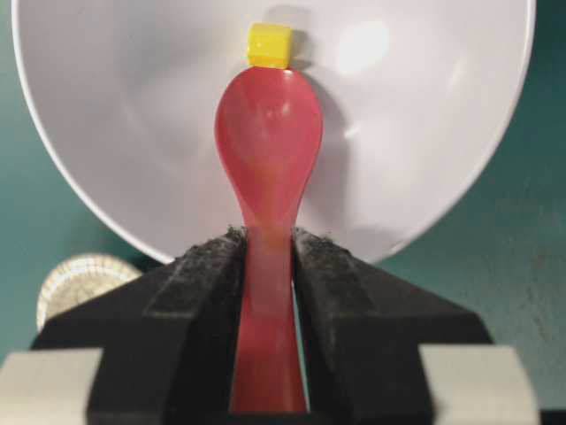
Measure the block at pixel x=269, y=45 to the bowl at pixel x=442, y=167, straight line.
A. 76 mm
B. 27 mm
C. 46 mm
A. 76 mm
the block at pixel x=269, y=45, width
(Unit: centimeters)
1.6 cm
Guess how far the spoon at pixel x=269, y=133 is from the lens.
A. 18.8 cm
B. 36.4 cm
A. 18.8 cm
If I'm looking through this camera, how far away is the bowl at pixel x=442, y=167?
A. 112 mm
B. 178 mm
B. 178 mm
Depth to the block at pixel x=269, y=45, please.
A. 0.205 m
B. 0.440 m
A. 0.205 m
